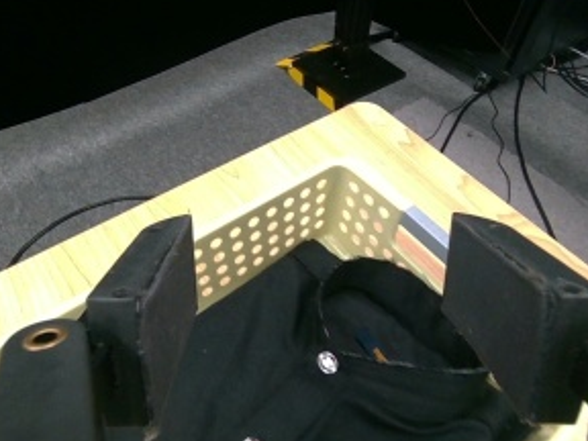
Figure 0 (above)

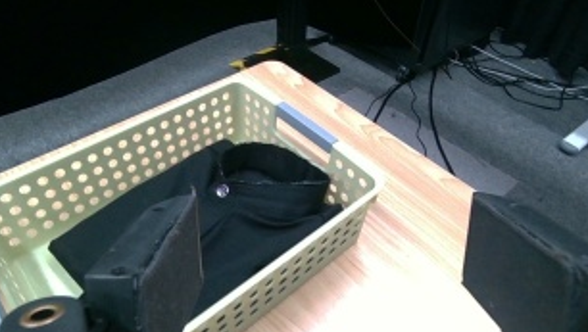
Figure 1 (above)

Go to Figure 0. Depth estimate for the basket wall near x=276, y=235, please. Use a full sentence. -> Judging by eye, the basket wall near x=276, y=235 is 33cm from the camera.
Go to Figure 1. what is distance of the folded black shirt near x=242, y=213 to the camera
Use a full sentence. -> The camera's distance to the folded black shirt near x=242, y=213 comes out to 36cm.
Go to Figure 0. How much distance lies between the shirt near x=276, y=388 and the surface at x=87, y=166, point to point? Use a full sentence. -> Measured in 3D, the distance from the shirt near x=276, y=388 to the surface at x=87, y=166 is 126cm.
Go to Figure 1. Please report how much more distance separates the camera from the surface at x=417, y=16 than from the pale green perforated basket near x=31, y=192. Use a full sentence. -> Compared with the pale green perforated basket near x=31, y=192, the surface at x=417, y=16 is farther from the lens by 119cm.
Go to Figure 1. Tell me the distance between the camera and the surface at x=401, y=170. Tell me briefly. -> The surface at x=401, y=170 appears at a camera distance of 49cm.
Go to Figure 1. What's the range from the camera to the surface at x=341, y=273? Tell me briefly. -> Measured from the camera, the surface at x=341, y=273 is 38cm away.
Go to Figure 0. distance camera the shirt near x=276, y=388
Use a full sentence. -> The z-distance from the camera to the shirt near x=276, y=388 is 26cm.
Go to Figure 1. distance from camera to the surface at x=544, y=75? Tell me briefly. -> The camera is separated from the surface at x=544, y=75 by 192cm.
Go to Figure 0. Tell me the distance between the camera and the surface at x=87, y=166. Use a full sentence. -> The camera's distance to the surface at x=87, y=166 comes out to 132cm.
